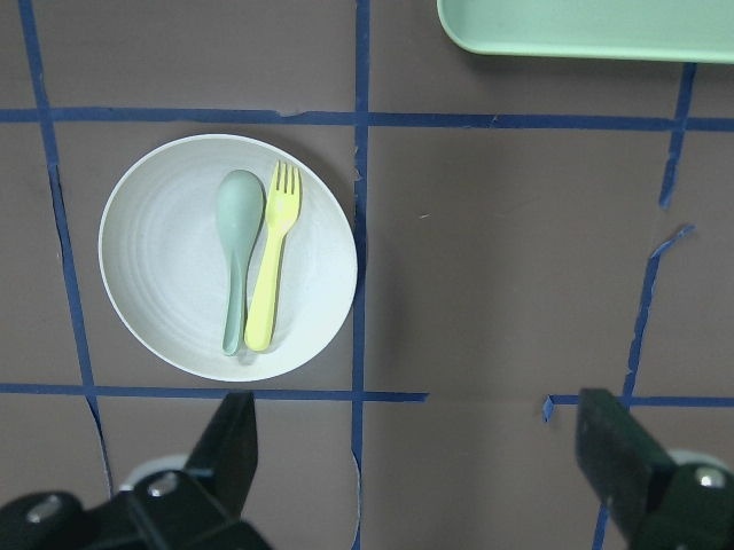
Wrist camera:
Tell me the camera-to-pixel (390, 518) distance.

519 millimeters

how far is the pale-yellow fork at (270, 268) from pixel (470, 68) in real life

214 millimeters

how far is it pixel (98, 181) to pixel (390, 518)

399 millimeters

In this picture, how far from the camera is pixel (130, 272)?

424 millimeters

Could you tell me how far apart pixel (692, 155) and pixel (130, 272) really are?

446 millimeters

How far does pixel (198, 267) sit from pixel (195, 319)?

44 millimeters

